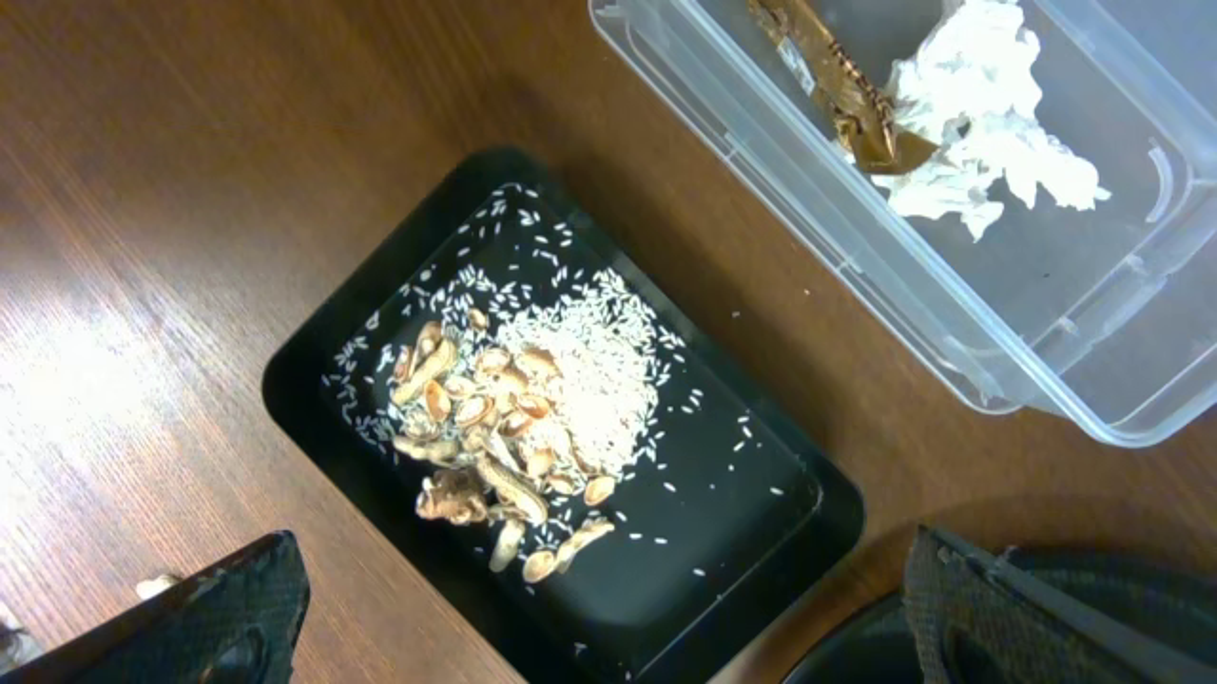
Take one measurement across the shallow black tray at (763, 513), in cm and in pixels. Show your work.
True span: about 27.2 cm
Opposite edges: (371, 257), (748, 643)
Span in the image = sqrt((748 - 371)^2 + (643 - 257)^2) = 540 px
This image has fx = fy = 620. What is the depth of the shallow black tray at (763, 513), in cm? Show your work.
Distance = focal length * true span / span in the image = 620 * 27.2 / 540 = 31.2 cm
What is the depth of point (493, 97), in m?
0.344
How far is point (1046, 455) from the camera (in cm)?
33.2
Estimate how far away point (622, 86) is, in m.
0.340
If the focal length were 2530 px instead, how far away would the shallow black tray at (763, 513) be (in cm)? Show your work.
Distance = focal length * true span / span in the image = 2530 * 27.2 / 540 = 127.4 cm
